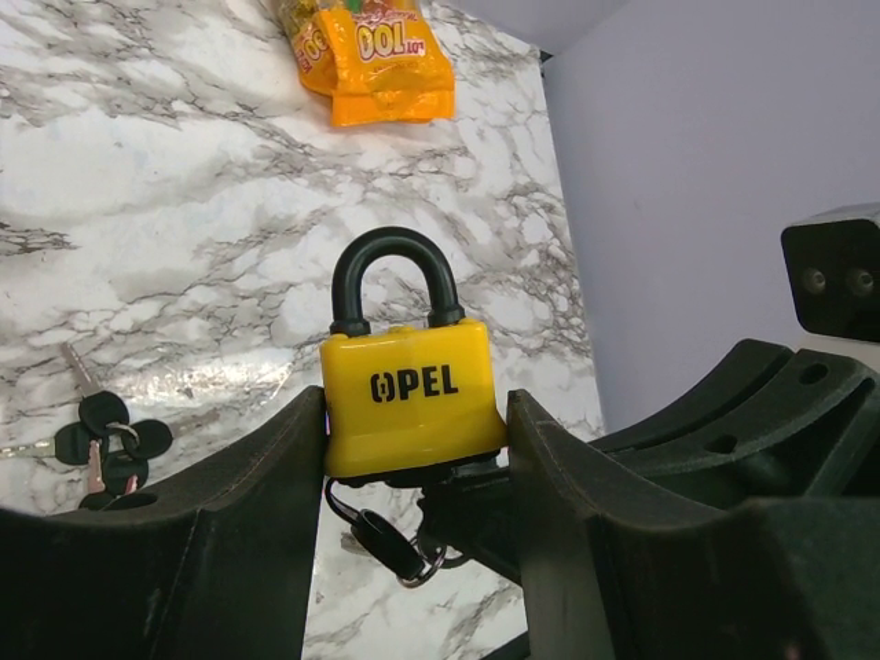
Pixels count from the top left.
Operator: For an observer opposite the camera and looking at it, does the shackle appear to the right of the thin key at [102, 409]?
Robot: no
Operator: For someone behind the camera facing the same way, is the thin key at [102, 409] on their right-hand side?
Robot: no
